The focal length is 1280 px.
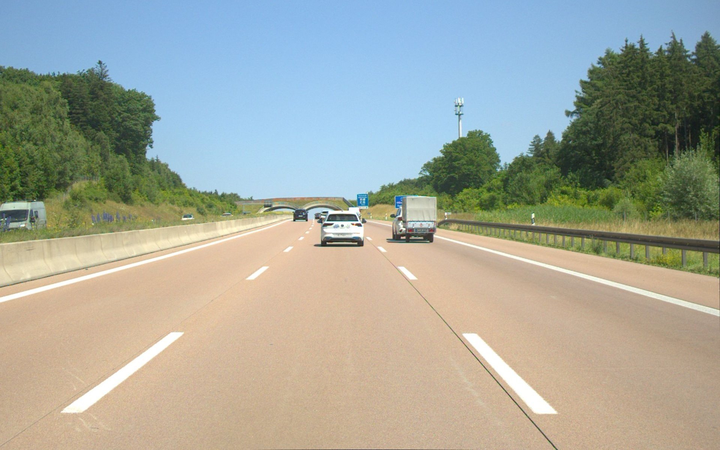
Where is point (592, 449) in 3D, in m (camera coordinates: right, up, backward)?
(1.48, -1.44, -8.11)

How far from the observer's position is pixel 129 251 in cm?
3820

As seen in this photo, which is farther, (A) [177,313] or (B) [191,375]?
(A) [177,313]

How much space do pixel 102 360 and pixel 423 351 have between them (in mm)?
3350

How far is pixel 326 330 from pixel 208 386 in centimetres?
488

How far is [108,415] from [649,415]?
3.98 m

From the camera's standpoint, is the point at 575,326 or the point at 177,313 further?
the point at 177,313

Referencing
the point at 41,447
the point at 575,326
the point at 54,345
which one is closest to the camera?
the point at 41,447

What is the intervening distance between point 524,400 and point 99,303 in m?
11.2

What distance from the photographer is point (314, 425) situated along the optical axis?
8.98 m

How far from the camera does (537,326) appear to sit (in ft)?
54.2

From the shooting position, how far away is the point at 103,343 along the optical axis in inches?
567

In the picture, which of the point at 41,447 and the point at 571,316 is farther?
the point at 571,316

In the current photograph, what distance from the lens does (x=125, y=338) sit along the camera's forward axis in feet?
49.0

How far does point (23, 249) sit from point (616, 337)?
14.9 m

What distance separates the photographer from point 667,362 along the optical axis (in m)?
12.7

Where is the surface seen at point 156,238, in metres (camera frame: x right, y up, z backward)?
(-6.91, -0.61, -44.13)

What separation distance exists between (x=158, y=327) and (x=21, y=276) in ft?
33.9

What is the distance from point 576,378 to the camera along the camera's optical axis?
11481 mm

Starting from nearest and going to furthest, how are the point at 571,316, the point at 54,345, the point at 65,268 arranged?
the point at 54,345
the point at 571,316
the point at 65,268

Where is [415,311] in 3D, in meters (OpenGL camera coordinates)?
(0.84, -1.32, -18.69)

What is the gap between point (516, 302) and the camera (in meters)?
20.8

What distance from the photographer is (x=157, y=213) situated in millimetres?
53443
